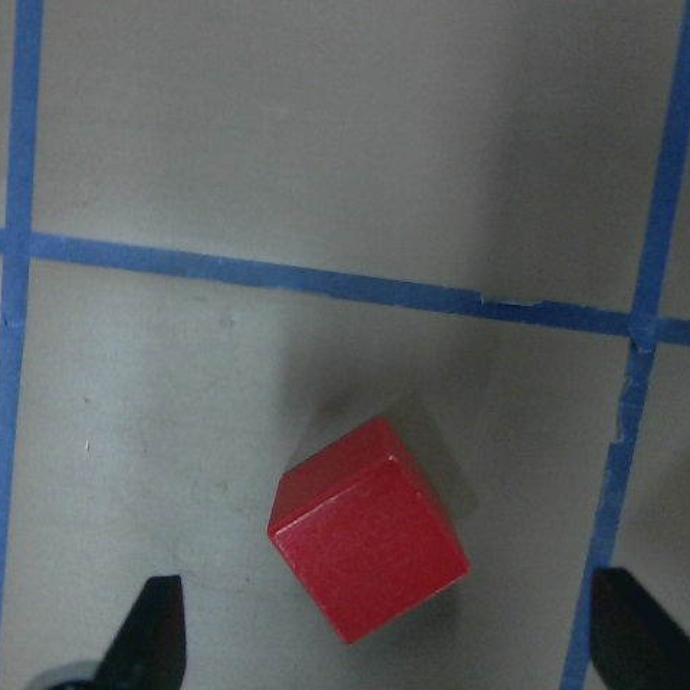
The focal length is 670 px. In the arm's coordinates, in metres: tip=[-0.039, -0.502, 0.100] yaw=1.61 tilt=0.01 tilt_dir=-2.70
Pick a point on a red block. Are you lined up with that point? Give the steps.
Red block: pixel (360, 523)
Where the gripper would land: (371, 513)
Gap right in the image ≈ -0.004 m
Gap up in the image ≈ -0.004 m
Image right, in the arm's axes = (cos(yaw), sin(yaw)) = (cos(1.61), sin(1.61)) = (-0.039, 0.999)
Image up, in the arm's axes = (-sin(yaw), cos(yaw)) = (-0.999, -0.039)
Move = gap right × image right + gap up × image up = -0.004 × (-0.039, 0.999) + (-0.004) × (-0.999, -0.039) = (0.004, -0.004) m
Goal = tip + move = (-0.039, -0.502) + (0.004, -0.004) = (-0.035, -0.506) m
Length of the move = √(0.004² + (-0.004)²) = 0.006 m
Lined up (within 0.02 m)? 0.006 < 0.02, so yes
